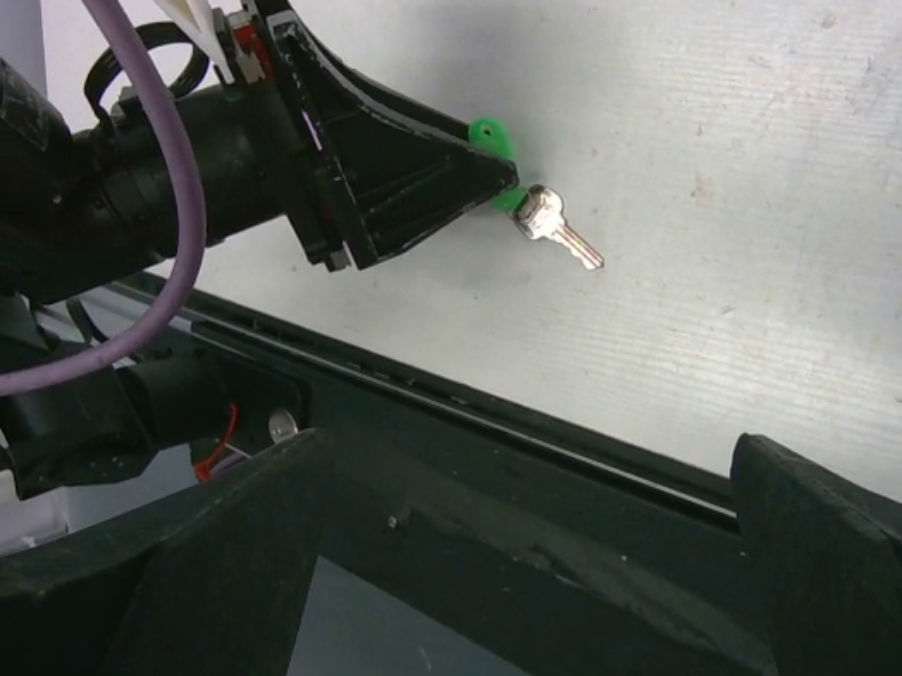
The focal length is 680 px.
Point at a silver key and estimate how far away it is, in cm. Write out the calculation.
Pixel: (539, 217)
Edge pixels: (526, 198), (596, 269)
Apparent size = sqrt((596 - 526)^2 + (269 - 198)^2) = 100 px
True size ≈ 5.1 cm
Depth = focal length * true size / apparent size = 680 * 5.1 / 100 = 34.7 cm
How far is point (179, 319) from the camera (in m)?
0.52
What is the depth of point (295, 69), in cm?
23.5
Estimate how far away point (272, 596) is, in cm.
11.4
